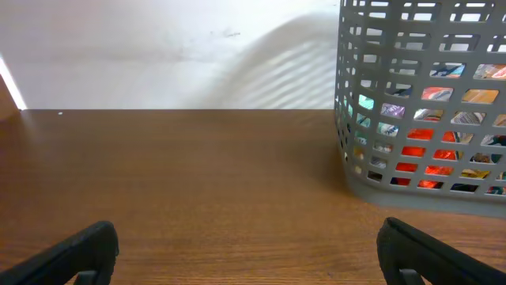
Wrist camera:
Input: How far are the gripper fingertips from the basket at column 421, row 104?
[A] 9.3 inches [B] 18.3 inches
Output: [A] 9.3 inches
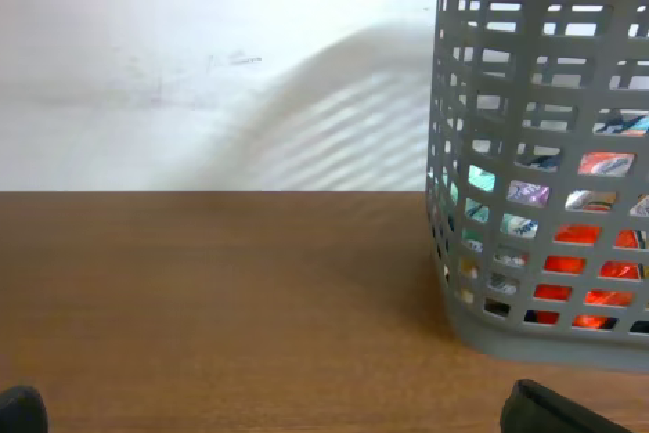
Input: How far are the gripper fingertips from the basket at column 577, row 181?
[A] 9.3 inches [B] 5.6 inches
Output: [A] 9.3 inches
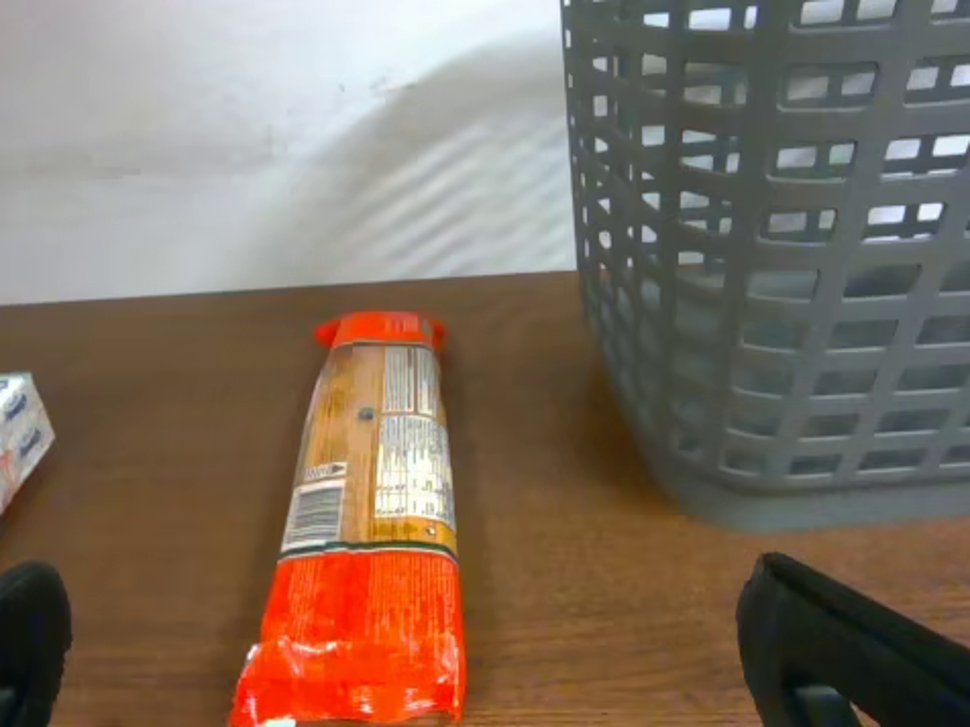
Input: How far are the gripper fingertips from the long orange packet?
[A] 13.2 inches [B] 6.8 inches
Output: [B] 6.8 inches
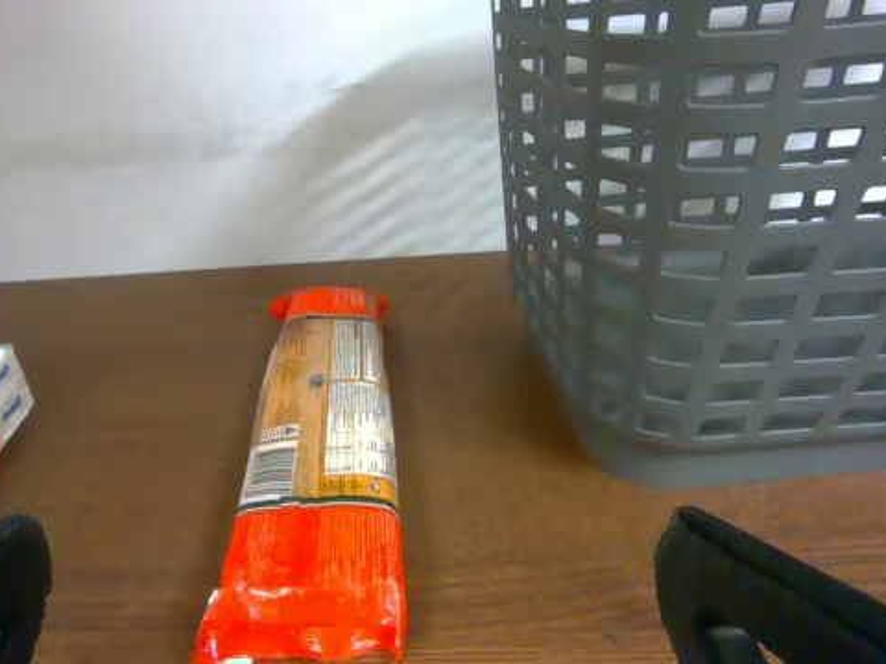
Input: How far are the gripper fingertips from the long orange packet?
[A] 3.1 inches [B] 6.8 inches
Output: [B] 6.8 inches
